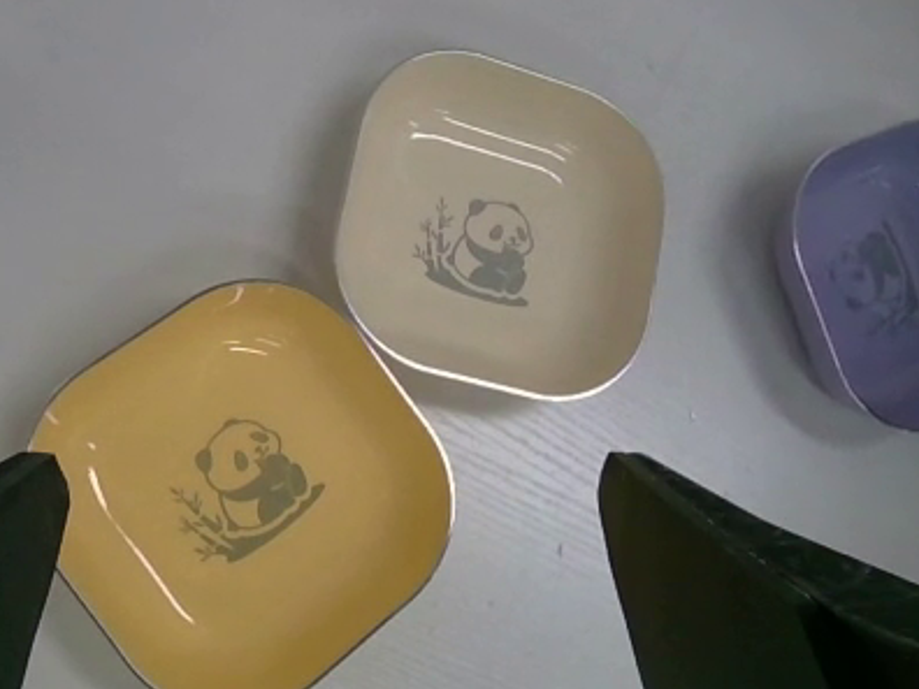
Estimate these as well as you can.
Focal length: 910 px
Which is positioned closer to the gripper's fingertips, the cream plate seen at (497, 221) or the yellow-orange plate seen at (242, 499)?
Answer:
The yellow-orange plate.
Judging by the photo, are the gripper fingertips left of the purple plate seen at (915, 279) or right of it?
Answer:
Left.
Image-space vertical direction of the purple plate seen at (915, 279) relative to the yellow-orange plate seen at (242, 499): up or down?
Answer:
Up.
